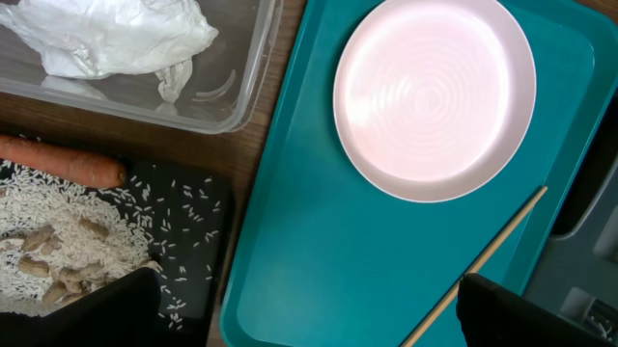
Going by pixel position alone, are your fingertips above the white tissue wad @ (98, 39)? no
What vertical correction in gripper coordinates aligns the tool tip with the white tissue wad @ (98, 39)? 2.4 in up
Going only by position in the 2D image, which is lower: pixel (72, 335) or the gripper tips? pixel (72, 335)
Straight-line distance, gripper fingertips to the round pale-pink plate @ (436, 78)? about 10.0 in
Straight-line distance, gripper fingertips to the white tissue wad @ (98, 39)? about 9.1 in
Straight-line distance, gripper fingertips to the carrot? about 9.2 in
